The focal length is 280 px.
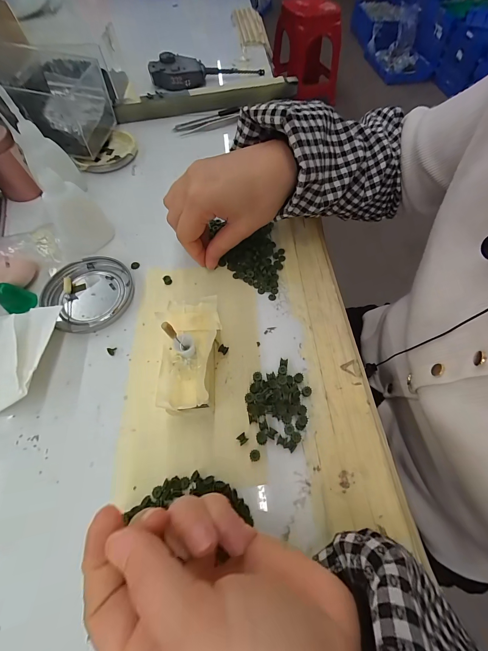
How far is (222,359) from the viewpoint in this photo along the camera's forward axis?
0.794ft

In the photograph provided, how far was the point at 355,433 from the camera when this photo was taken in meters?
0.213

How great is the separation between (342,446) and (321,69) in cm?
242.1

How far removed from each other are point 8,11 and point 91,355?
1.893 ft

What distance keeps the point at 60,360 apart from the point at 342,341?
242 millimetres

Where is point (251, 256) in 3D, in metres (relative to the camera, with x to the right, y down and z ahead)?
(0.008, -0.072, 0.279)

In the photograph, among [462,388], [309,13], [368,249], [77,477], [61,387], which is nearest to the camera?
[462,388]

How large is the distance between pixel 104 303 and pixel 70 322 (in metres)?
0.032

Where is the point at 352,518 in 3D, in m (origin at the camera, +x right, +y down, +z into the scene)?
(0.074, 0.129, 0.193)

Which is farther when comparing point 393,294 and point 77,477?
point 393,294

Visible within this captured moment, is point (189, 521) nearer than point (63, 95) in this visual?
Yes

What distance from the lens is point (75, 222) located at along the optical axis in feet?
0.868

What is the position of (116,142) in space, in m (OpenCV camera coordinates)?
(-0.174, -0.252, 0.372)

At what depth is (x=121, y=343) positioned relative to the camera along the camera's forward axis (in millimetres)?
253

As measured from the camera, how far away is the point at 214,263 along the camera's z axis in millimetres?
271

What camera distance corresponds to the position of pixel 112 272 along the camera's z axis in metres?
0.284

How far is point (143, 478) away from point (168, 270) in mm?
180

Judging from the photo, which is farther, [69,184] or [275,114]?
[69,184]

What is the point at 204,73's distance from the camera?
430mm

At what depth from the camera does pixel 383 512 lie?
192 millimetres

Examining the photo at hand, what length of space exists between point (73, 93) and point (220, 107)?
195 mm

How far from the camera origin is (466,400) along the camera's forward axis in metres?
0.187

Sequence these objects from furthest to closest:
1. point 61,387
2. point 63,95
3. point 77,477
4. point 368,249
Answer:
point 368,249
point 63,95
point 61,387
point 77,477
